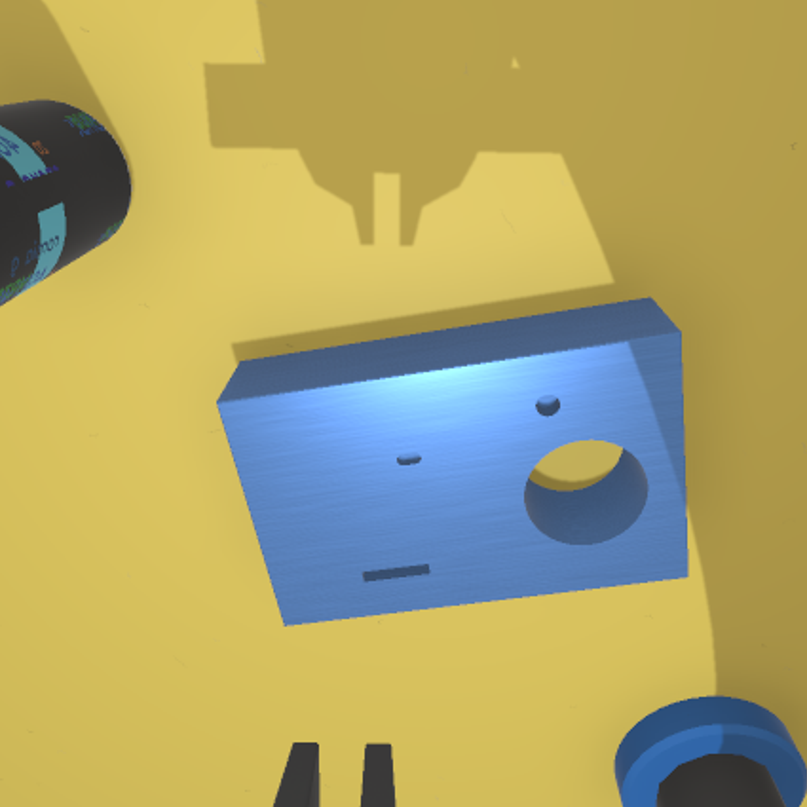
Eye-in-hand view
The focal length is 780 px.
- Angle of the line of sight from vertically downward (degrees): 25 deg
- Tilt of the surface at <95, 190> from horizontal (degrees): 90 deg
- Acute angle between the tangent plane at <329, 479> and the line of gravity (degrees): 90 deg
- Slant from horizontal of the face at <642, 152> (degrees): 0 deg
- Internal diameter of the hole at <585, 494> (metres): 0.05 metres
